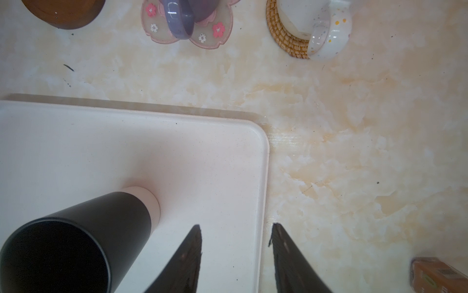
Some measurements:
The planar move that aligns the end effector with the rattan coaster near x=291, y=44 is 7 cm to the right and 10 cm up.
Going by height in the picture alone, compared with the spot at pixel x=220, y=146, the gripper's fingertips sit lower.
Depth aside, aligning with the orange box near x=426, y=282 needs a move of 24 cm to the right and 15 cm down.
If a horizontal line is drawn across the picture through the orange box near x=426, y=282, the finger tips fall above it.
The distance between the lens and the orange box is 21 cm.
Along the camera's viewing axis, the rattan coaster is 21 cm out.
